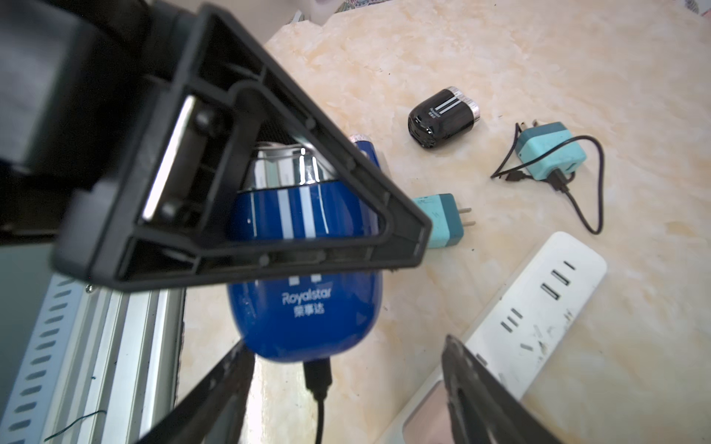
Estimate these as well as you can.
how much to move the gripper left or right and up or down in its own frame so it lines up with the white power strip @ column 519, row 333 Right: 119 mm and down: 59 mm
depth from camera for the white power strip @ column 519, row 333 About 172 mm
